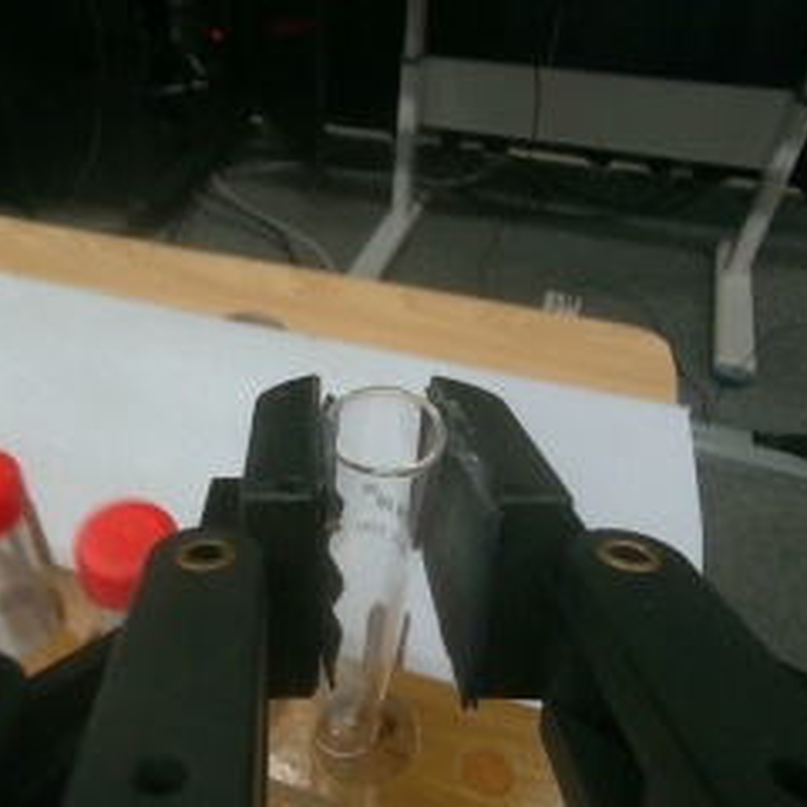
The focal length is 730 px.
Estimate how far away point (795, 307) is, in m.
1.516
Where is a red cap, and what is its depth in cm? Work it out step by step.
Location: (116, 539)
Edge pixels: (87, 593), (145, 502)
Size in pixels = √((145 - 87)² + (593 - 502)²) = 108 px
Real size ≈ 2.1 cm
Distance = focal length · real size / size in pixels = 730 · 2.1 / 108 = 14.2 cm
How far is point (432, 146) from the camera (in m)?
2.148
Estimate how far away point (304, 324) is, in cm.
46.1
